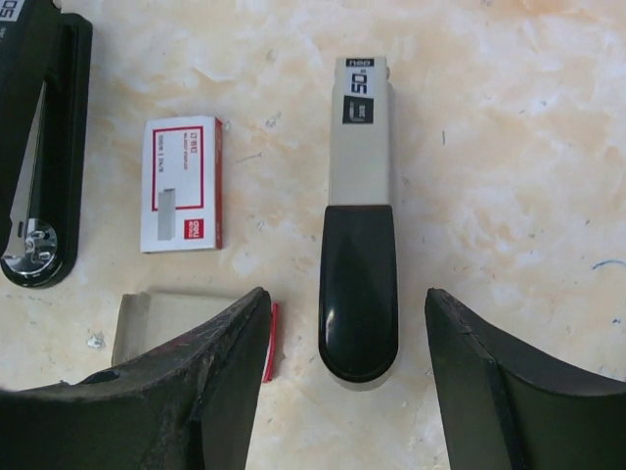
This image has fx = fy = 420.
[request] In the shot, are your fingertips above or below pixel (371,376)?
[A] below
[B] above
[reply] [B] above
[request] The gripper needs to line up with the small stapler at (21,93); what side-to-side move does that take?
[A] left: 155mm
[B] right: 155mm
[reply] [A] left: 155mm
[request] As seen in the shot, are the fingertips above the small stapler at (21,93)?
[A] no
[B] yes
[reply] [A] no
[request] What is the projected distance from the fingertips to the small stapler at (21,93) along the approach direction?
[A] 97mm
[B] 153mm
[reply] [A] 97mm
